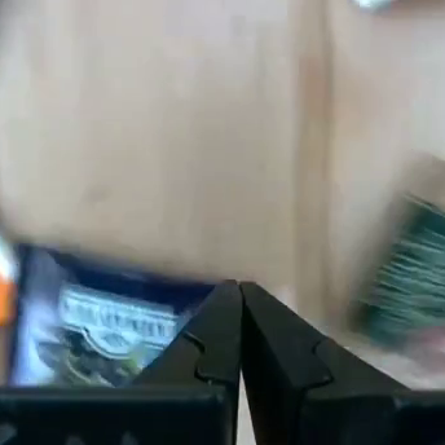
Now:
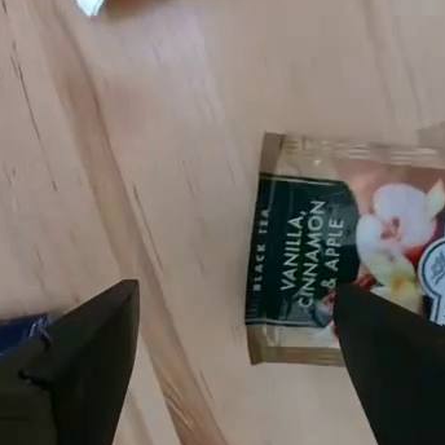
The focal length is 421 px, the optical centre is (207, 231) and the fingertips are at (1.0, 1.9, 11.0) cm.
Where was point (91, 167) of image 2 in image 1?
[300, 155]
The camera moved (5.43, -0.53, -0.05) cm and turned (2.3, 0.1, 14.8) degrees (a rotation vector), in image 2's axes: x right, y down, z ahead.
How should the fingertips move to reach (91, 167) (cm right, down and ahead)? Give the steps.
Same point in image 1: (300, 155)
Lens distortion: small
With the camera's turn undone = (300, 155) rotated by (-2.3, -0.1, -14.8) degrees = (278, 151)
Disparity in x = 278 - 91 = 187 px
Pixels from centre = 278 - 207 = 71 px
Depth = (focal length · move right - pixels from centre · move ahead) / disparity = (421 · 5.43 - 71 · (-0.05)) / 187 = (2286.03 - (-3.55)) / 187 = 2289.58 / 187 = 12.2 cm
Right of the camera = (x - centre x) · depth / focal length = (91 - 207) · 12.2 / 421 = -3.4 cm
Down from the camera = (y - centre y) · depth / focal length = (167 - 231) · 12.2 / 421 = -1.9 cm
From the fingertips = (right, down, depth) - fingertips = (-3.4, -1.9, 12.2) - (1.0, 1.9, 11.0) = (-4.4, -3.8, 1.2) cm
Between the fingers? no
